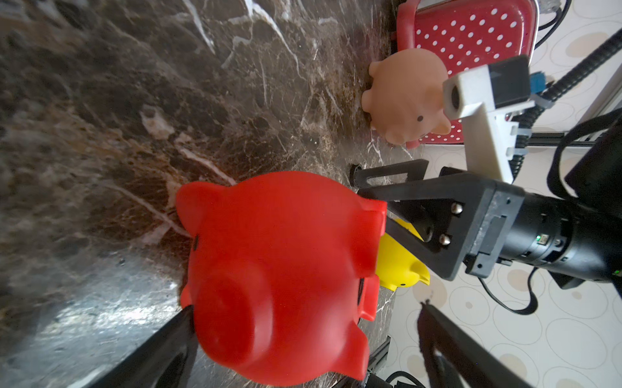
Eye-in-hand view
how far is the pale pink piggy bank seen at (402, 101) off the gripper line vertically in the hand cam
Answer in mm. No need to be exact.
61 millimetres up
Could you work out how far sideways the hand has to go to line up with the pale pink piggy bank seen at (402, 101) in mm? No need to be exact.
121 millimetres to the right
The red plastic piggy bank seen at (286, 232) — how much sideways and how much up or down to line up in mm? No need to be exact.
9 millimetres to the left / 37 millimetres up
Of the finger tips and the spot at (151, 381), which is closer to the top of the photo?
the finger tips
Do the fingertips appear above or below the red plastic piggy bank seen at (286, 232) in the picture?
below
